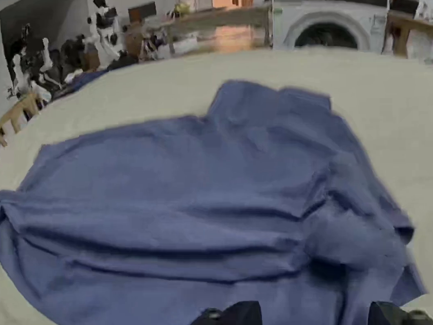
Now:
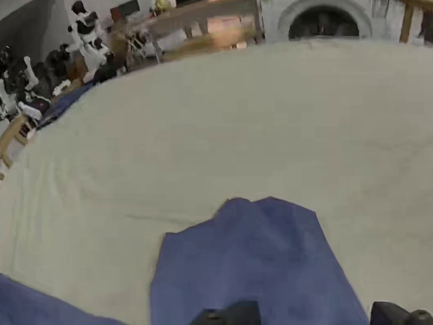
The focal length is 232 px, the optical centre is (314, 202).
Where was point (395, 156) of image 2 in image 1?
[366, 116]
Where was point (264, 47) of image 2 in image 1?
[271, 51]
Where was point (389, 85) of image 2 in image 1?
[372, 78]
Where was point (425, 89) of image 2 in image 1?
[403, 84]
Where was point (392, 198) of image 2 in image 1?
[359, 138]
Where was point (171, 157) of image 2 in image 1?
[183, 109]
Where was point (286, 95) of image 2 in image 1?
[284, 78]
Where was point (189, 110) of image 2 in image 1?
[202, 84]
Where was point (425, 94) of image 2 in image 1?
[403, 87]
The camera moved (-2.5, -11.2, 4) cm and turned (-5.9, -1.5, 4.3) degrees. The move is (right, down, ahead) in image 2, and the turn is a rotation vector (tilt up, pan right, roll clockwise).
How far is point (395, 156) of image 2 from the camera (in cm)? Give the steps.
In image 1: (366, 116)
Lens distortion: too large to triangulate
Depth by eye ≈ 27.5 cm
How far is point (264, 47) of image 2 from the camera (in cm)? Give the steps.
In image 1: (271, 51)
Lens distortion: too large to triangulate
Depth by eye ≈ 58.7 cm
